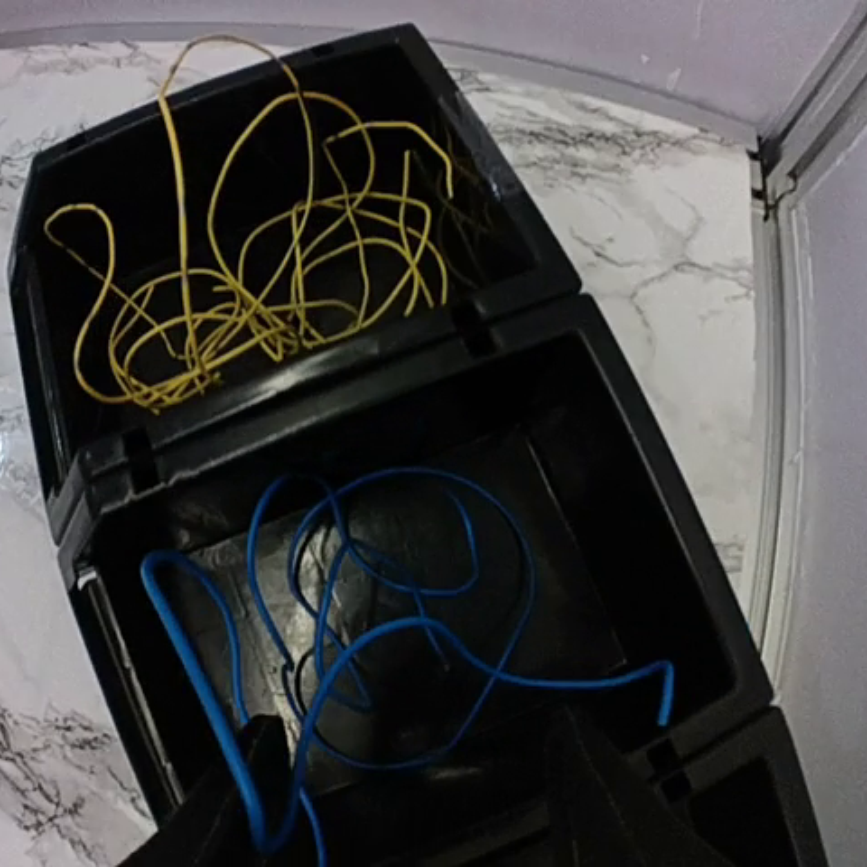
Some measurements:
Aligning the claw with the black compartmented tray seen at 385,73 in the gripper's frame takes 1 centimetre to the left and 11 centimetres up.
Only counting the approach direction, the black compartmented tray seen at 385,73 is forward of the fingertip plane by 16 centimetres.
